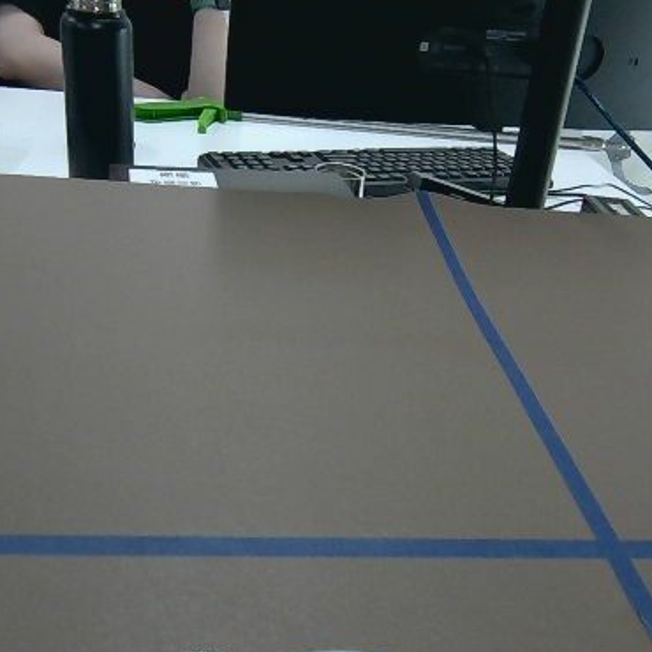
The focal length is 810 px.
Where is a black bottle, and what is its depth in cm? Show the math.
Position in the image: (96, 30)
Edges: (66, 73), (132, 70)
Apparent span = √((132 − 66)² + (73 − 70)²) = 66 px
Actual span ≈ 6.6 cm
Depth = focal length × actual span / apparent span = 810 × 6.6 / 66 = 81.0 cm
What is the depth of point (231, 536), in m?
0.31
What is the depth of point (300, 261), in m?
0.54
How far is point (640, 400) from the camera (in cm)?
42.8
